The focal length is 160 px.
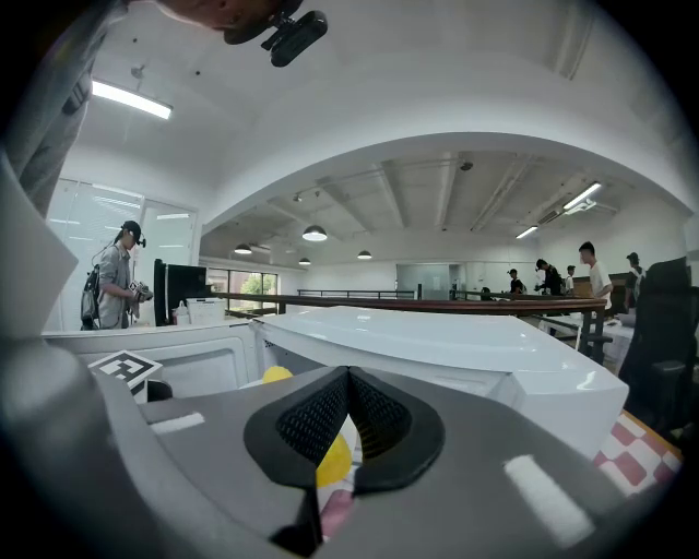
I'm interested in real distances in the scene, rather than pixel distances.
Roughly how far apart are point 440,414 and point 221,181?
11.861 feet

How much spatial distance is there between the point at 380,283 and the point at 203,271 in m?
4.39

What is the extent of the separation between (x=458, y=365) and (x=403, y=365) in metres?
0.04

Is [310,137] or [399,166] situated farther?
[399,166]

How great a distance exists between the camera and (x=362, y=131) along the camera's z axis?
1.12m

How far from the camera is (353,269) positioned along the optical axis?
5.21 m

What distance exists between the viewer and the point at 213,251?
4151mm

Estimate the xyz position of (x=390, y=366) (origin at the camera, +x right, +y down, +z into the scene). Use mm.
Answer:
(35, 73, 133)

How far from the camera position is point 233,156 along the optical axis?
206.3cm

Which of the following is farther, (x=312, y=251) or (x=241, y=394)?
(x=312, y=251)

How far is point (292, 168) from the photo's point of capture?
1407 mm

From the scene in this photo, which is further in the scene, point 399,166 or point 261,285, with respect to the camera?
point 261,285

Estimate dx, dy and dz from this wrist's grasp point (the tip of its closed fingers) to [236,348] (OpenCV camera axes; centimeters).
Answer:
(-17.4, 5.3, 11.5)

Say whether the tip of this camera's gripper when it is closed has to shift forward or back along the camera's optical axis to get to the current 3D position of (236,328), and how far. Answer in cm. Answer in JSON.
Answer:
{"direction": "forward", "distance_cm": 11.8}

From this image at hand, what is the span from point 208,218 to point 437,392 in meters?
3.48

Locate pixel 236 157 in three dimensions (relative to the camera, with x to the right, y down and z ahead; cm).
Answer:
(-187.6, -204.8, 200.8)

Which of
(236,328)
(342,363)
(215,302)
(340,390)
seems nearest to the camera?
(340,390)

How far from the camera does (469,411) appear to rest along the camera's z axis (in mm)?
50

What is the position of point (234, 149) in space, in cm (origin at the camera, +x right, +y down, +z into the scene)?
(-203.7, -233.5, 206.1)

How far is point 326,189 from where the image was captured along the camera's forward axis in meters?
3.31

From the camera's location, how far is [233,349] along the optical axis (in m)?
0.22

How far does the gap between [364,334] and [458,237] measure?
5720mm

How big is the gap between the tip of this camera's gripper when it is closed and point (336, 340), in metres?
0.07

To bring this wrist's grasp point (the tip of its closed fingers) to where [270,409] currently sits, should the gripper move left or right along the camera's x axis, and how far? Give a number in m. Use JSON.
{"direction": "left", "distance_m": 0.027}

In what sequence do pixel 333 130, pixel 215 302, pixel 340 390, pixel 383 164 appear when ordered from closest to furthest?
pixel 340 390
pixel 215 302
pixel 333 130
pixel 383 164

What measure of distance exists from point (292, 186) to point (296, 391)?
6.325 feet

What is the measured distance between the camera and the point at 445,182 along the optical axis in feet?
10.21
